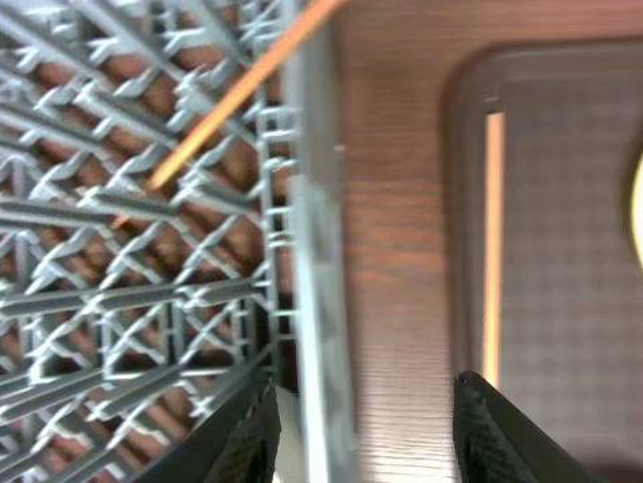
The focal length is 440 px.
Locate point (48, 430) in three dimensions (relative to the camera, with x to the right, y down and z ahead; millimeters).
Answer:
(-180, 125, 301)

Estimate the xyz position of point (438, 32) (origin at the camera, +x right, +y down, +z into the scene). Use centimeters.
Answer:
(8.1, -14.3, 29.2)

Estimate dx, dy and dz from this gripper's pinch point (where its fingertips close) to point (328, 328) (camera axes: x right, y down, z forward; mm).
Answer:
(-3, 10, 127)

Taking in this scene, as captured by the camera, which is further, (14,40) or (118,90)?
(14,40)

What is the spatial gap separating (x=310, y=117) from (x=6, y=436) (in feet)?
0.97

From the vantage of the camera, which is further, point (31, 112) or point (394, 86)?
point (394, 86)

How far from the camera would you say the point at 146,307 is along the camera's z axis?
0.30 m

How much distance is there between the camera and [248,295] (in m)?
0.28

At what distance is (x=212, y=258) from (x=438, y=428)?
0.19m

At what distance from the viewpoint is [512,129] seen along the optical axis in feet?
0.91

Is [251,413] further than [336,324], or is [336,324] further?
[336,324]

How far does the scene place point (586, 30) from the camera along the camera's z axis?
27.7 cm

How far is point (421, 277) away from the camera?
28.7 cm

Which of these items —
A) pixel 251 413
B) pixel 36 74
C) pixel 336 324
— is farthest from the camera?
pixel 36 74

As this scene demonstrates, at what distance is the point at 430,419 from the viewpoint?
28.2 centimetres

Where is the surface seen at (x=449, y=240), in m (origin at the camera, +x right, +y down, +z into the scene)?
(0.086, 0.000, 0.285)

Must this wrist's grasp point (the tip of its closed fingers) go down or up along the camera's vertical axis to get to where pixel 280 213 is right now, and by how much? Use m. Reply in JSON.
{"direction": "up", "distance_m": 0.052}

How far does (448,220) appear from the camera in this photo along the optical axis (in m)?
0.29

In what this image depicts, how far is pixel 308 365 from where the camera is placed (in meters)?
0.20

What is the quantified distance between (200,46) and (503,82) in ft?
0.68

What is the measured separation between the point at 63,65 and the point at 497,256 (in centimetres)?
32.9

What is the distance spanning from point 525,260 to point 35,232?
12.98 inches

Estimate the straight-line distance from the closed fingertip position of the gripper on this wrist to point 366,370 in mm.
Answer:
204

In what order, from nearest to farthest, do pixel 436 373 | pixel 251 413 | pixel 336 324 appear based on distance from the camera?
pixel 251 413 → pixel 336 324 → pixel 436 373

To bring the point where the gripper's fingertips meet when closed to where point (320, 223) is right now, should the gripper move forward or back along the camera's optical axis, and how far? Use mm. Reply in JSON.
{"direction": "forward", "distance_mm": 126}

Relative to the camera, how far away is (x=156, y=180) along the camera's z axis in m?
0.30

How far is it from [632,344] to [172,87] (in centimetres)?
35.1
